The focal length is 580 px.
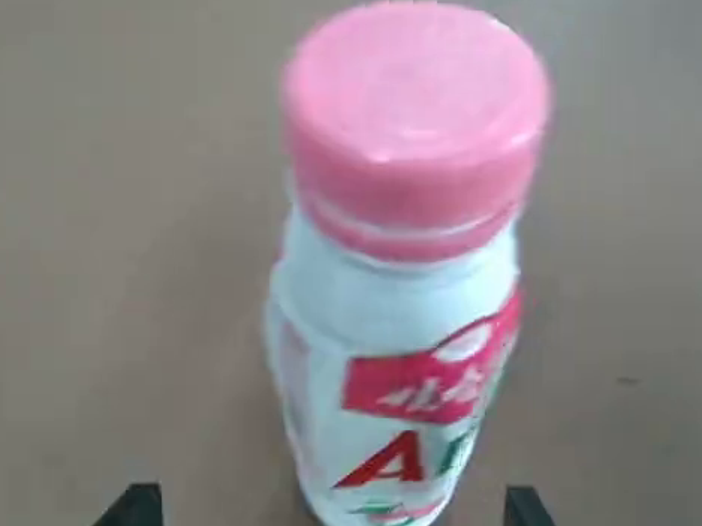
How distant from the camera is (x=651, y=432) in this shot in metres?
0.257

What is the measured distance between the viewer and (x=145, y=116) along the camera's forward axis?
38.1 centimetres

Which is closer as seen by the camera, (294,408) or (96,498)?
(294,408)

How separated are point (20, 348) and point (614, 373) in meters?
0.291

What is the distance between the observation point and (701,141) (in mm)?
366

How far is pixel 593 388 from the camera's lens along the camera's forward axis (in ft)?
0.888

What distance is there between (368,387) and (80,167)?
0.301 meters

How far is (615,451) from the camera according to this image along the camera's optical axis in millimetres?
253

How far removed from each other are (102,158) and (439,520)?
0.283m

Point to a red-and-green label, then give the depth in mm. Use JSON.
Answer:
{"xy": [403, 390], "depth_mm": 116}

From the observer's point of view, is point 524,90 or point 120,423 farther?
point 120,423

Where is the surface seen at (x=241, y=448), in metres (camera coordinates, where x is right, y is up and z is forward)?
(-0.049, -0.083, 0.256)

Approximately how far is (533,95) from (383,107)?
22 mm

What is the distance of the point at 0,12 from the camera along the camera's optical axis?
446 mm

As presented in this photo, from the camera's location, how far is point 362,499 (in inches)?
6.80

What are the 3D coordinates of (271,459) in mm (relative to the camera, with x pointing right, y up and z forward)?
(-35, -87, 253)

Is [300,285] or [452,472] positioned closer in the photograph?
[300,285]

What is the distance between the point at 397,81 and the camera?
0.087 m
